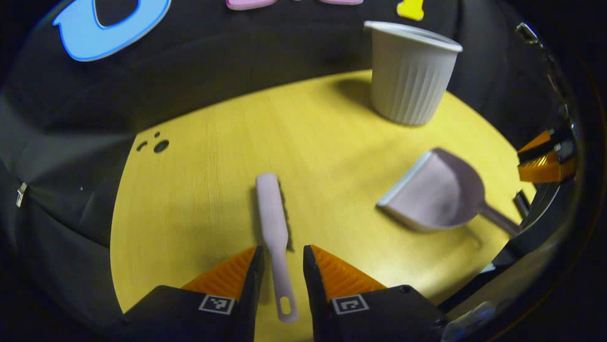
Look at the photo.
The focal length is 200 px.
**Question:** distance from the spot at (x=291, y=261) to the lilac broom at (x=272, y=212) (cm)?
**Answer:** 8.5

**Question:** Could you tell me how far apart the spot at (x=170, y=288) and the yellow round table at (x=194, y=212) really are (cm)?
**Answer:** 25.2

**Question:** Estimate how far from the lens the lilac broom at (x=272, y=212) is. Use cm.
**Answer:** 22.6

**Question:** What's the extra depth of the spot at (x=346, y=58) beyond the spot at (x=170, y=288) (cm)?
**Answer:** 36.8

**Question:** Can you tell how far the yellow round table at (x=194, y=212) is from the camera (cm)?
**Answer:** 28.7

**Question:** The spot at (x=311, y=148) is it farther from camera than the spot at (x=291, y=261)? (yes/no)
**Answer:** Yes.

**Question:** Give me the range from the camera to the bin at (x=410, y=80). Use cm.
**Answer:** 28.9

